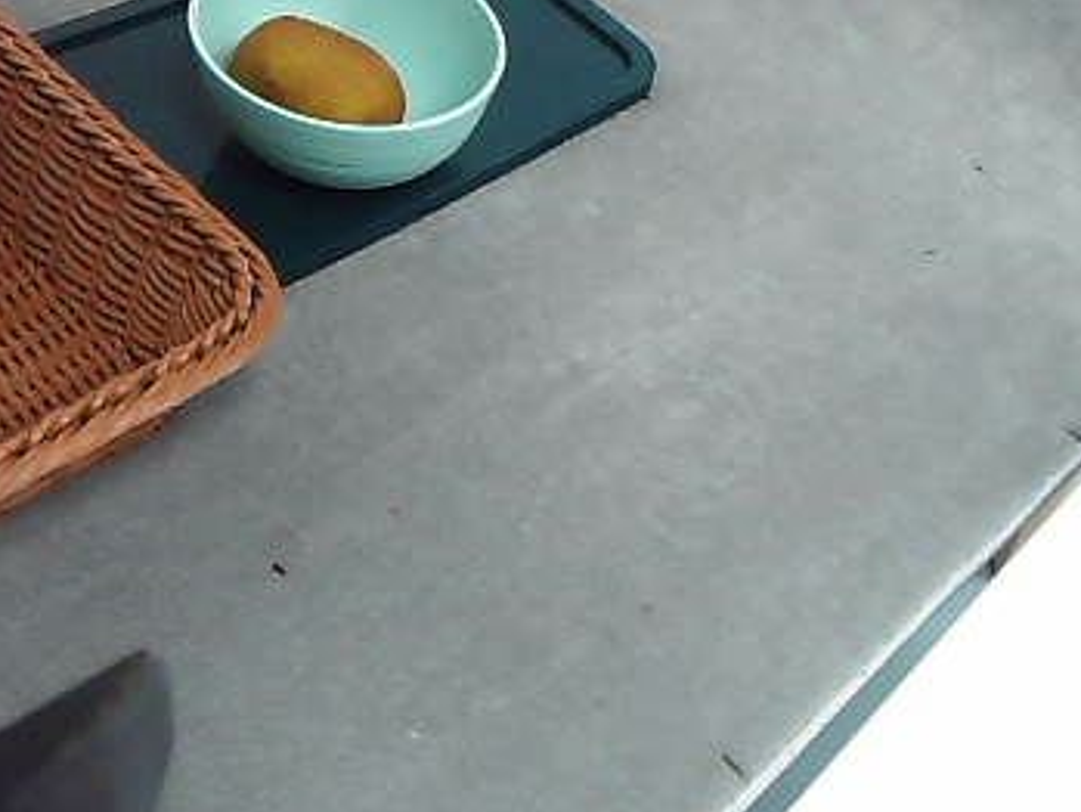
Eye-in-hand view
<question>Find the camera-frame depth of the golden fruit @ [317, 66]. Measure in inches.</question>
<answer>21.4 in</answer>
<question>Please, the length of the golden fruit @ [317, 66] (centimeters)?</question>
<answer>6.6 cm</answer>
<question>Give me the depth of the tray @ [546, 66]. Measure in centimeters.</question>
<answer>65.2 cm</answer>
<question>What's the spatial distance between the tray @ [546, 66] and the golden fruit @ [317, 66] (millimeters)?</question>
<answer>137 mm</answer>
